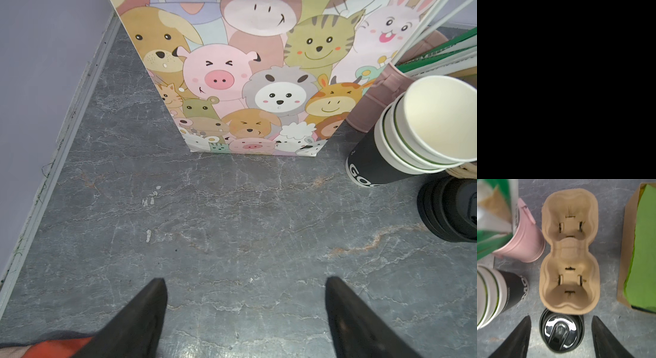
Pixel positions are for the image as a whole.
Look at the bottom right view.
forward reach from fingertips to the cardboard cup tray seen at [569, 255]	11.1 centimeters
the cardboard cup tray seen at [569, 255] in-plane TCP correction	1.8 centimeters right / 1.7 centimeters up
